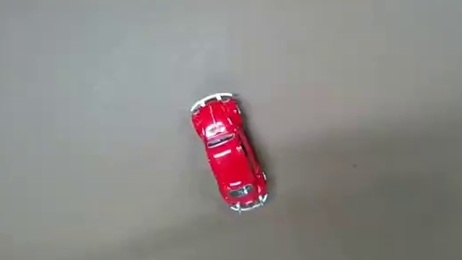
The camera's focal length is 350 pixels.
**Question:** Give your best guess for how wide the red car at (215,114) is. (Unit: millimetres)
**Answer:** 41 millimetres wide.

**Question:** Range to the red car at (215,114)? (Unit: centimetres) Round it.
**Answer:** The camera is 32 centimetres from the red car at (215,114).

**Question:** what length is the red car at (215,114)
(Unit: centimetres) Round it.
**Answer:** That's around 12 centimetres.

